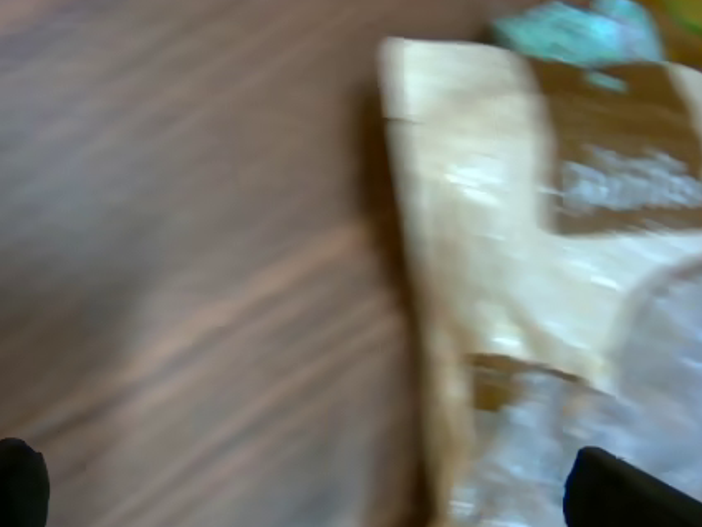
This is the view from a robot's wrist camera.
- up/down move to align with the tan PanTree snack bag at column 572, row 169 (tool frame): 3.1 centimetres up.
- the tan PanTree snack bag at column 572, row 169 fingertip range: 12.8 centimetres.
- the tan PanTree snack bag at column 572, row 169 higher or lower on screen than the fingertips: Higher.
